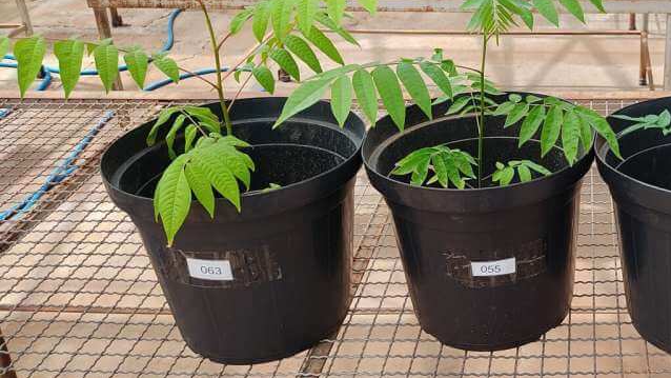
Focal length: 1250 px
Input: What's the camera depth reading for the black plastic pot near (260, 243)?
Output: 1.42 metres.
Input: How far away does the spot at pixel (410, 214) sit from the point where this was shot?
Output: 1.42 metres.
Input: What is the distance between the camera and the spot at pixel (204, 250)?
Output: 1.41 metres.
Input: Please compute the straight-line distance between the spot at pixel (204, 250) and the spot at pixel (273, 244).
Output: 0.08 metres.
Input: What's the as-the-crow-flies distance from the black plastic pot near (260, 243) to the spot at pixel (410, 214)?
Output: 0.17 metres.
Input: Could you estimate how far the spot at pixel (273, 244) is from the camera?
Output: 1.43 metres.
